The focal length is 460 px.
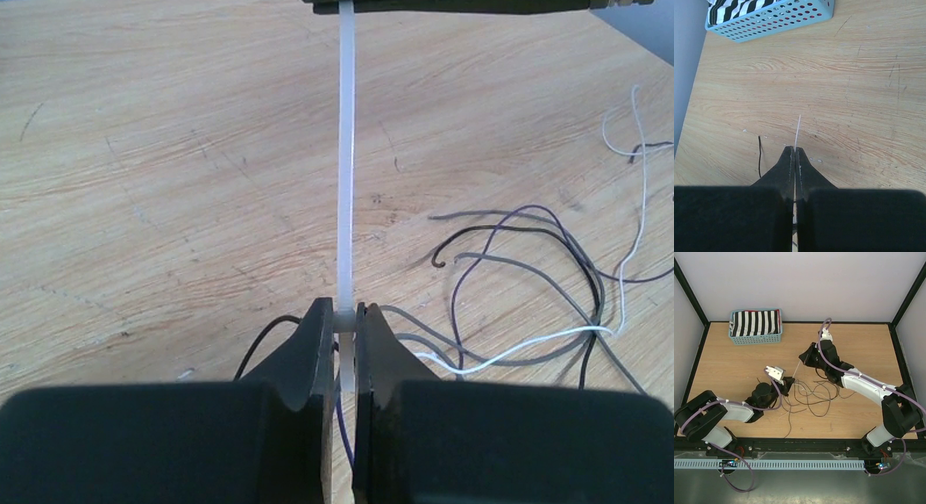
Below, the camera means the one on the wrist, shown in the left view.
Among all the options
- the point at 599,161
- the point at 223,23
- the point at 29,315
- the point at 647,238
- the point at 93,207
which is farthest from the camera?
the point at 223,23

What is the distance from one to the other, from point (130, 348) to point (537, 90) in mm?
429

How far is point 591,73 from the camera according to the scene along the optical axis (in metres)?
0.49

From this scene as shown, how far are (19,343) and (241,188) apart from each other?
0.16 meters

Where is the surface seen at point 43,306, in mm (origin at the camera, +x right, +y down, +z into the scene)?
(-164, 30, 255)

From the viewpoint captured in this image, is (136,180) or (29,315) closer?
(29,315)

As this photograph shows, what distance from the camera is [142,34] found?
0.41 meters

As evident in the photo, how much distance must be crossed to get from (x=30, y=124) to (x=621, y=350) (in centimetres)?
43.7

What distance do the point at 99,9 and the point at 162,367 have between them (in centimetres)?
36.0

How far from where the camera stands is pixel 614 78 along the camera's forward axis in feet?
1.60

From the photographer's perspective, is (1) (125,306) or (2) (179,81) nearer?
(1) (125,306)

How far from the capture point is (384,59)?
445 millimetres

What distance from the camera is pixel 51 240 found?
11.00 inches

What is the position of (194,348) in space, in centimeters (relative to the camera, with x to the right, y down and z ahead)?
(-7.9, 5.3, 25.3)

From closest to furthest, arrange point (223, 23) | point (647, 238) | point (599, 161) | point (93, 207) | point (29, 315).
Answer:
point (29, 315), point (93, 207), point (647, 238), point (599, 161), point (223, 23)

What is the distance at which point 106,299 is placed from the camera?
0.861 feet

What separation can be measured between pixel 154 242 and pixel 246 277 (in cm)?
6.2

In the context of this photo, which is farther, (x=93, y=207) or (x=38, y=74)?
(x=38, y=74)

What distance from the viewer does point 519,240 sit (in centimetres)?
33.3

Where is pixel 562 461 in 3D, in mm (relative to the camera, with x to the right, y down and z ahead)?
(15, 14, 30)

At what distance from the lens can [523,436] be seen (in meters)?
0.03

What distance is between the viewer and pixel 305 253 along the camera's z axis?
0.30m

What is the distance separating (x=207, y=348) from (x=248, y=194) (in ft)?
0.38
